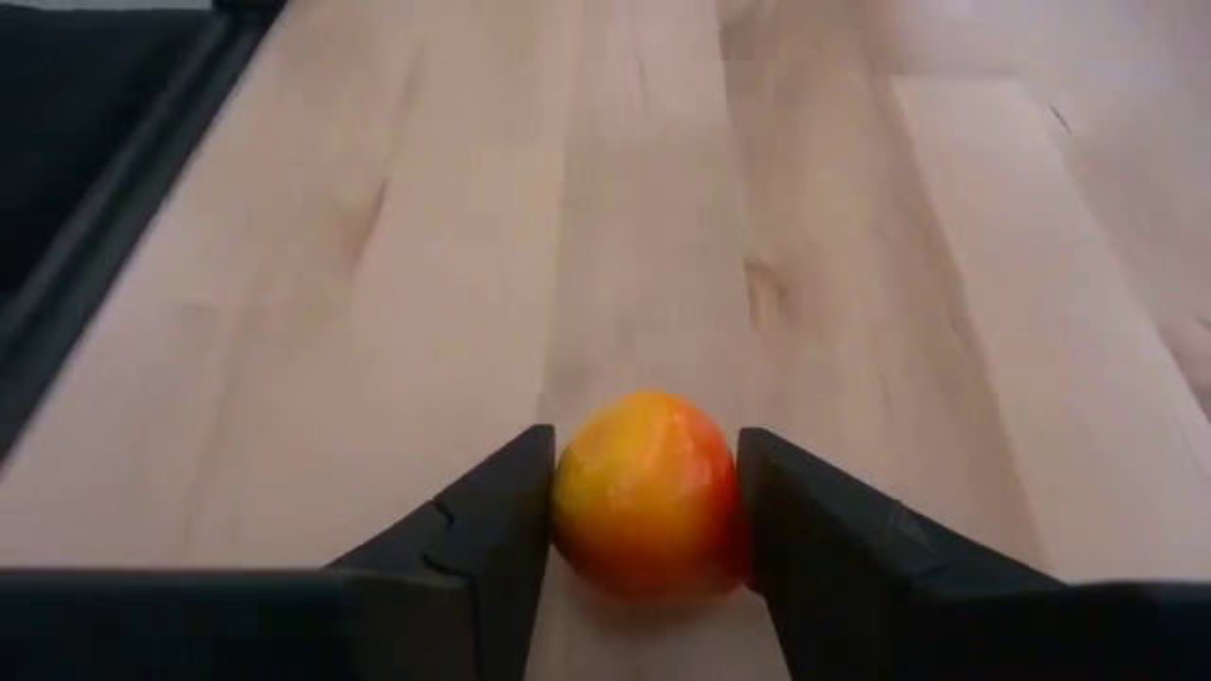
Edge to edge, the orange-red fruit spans 1.1 inches.
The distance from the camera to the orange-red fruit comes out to 3.2 inches.
